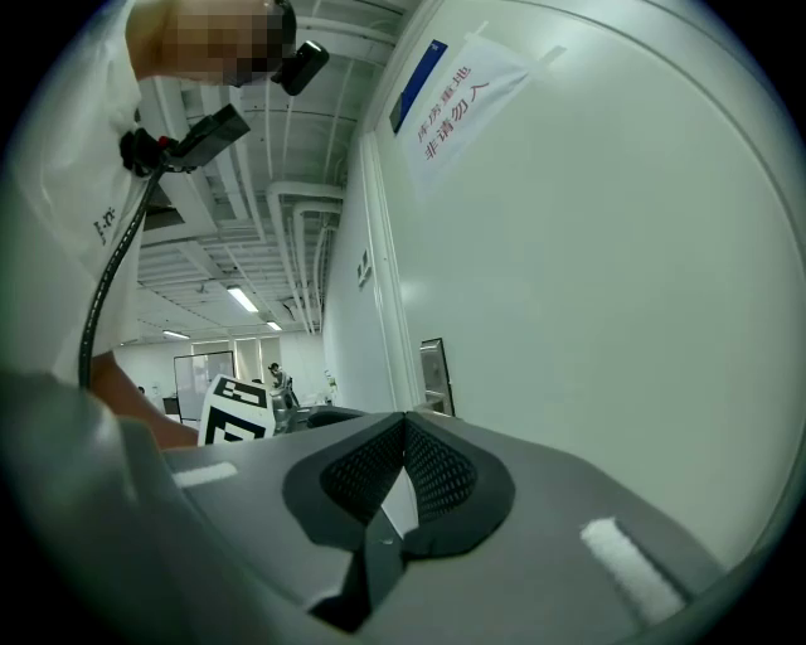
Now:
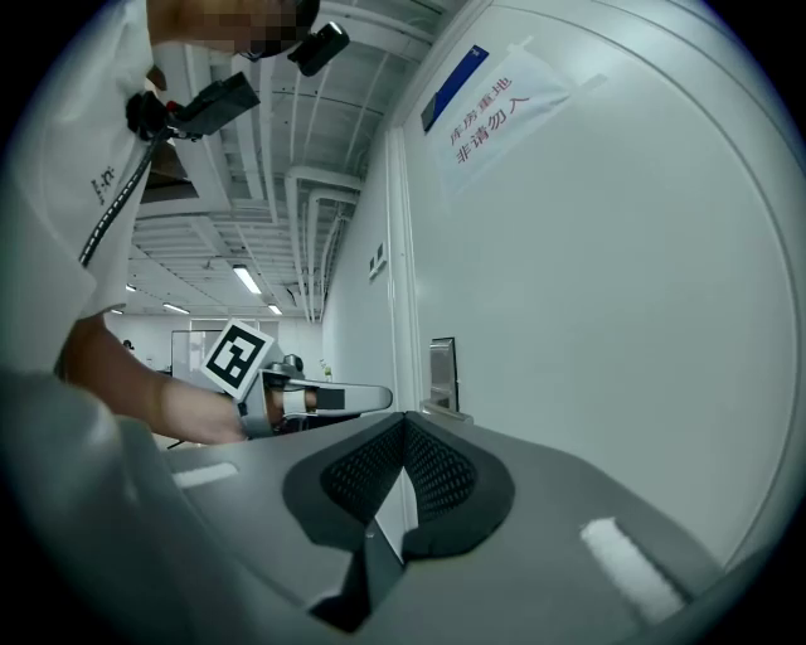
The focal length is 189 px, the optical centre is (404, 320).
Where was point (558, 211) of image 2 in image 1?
[530, 193]
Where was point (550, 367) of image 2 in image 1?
[540, 361]
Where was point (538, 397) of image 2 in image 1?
[531, 394]
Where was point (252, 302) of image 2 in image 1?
[250, 321]
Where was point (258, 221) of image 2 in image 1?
[246, 240]
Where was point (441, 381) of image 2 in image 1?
[434, 384]
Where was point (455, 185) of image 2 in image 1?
[426, 182]
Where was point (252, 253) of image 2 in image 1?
[244, 273]
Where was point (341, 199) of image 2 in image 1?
[326, 210]
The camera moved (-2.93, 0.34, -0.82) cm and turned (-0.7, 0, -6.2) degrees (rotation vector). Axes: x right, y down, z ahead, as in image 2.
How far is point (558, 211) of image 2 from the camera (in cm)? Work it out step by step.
Match in image 1: (530, 193)
Lens distortion: too large to triangulate
Depth ≈ 16.9 cm
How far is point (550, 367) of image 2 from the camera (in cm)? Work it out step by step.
Match in image 1: (540, 361)
Lens distortion: too large to triangulate
Depth ≈ 18.7 cm
